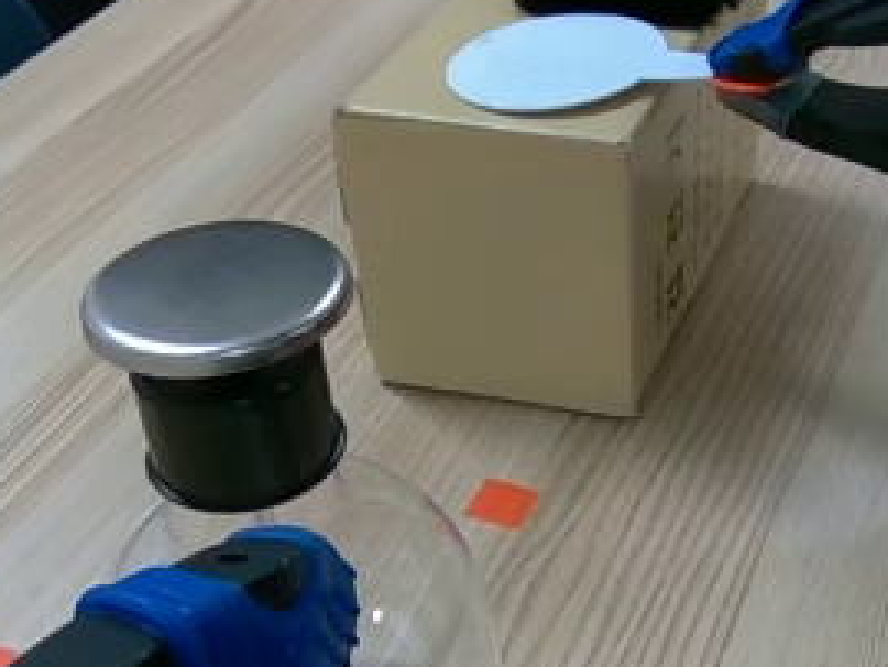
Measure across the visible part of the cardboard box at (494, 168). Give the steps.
Actual span ≈ 13.1 cm
Edges: (387, 61), (667, 341)
Span in pixels = √((667 − 387)² + (341 − 61)²) = 396 px
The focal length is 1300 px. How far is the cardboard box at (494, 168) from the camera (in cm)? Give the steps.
Distance = focal length × actual span / span in pixels = 1300 × 13.1 / 396 = 43.0 cm
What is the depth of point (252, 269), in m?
0.24
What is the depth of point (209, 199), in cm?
57.6
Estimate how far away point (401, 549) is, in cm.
28.6
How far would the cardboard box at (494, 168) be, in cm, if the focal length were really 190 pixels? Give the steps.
Distance = focal length × actual span / span in pixels = 190 × 13.1 / 396 = 6.3 cm
